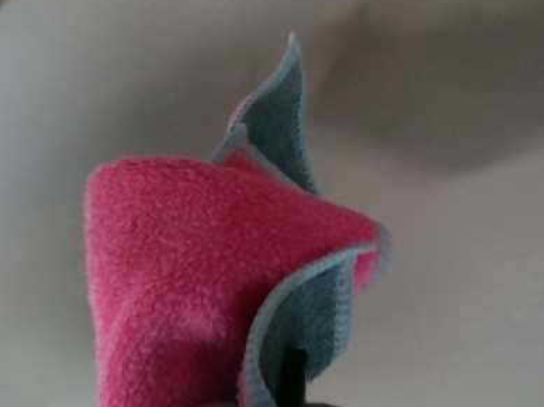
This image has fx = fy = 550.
> Work out how far the surface at (384,42) is from the camera's viewpoint.
10 inches.
> How much farther into the scene does the surface at (491,308) lie than the surface at (203,392)?
It's 6 inches farther away.
> Depth order question: does the surface at (132,97) come after the surface at (241,226) going away from the camera?
Yes.
> please estimate depth for the surface at (291,299)
7 inches, roughly.
> How far from the surface at (291,299) is the surface at (491,308)?
Approximately 8 inches.
> What's the camera's distance to the surface at (329,219)?
Approximately 8 inches.
> how far away is the surface at (132,97) from the surface at (203,392)
7 inches or so.
> Checking: how far is the surface at (384,42) from the surface at (241,226)?
Roughly 4 inches in a straight line.
